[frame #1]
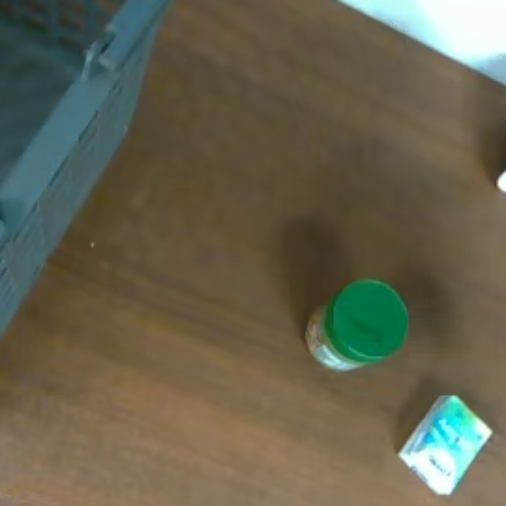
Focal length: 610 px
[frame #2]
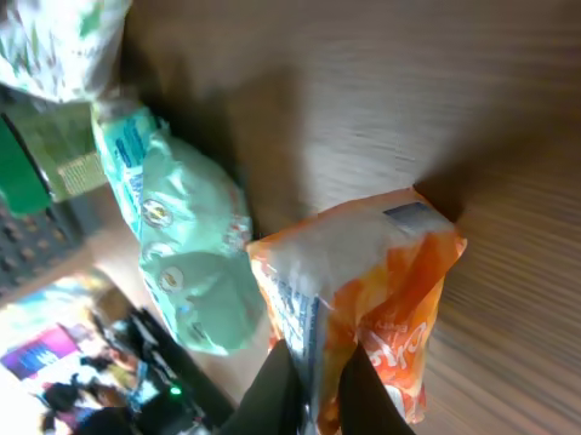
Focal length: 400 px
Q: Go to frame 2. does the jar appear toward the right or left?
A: left
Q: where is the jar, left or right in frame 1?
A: right
